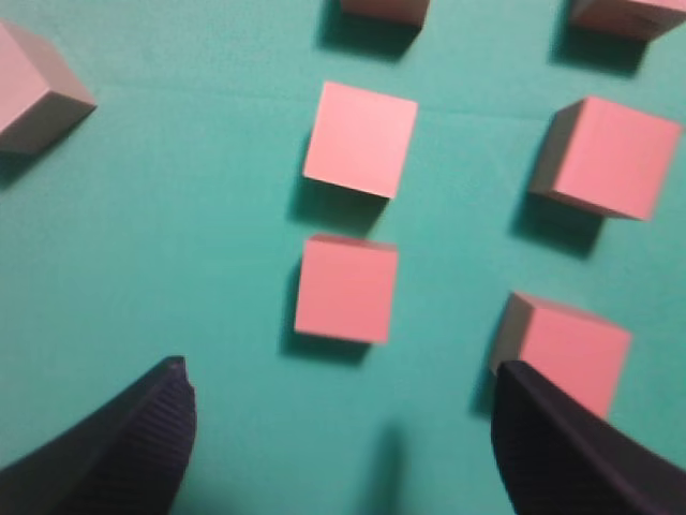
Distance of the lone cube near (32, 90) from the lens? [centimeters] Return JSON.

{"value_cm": 16.8}

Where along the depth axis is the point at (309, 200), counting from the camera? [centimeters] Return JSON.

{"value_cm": 19.4}

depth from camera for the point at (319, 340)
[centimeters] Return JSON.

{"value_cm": 19.8}

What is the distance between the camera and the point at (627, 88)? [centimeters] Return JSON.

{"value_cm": 18.5}

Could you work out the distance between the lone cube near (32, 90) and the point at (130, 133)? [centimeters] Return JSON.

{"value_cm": 3.5}

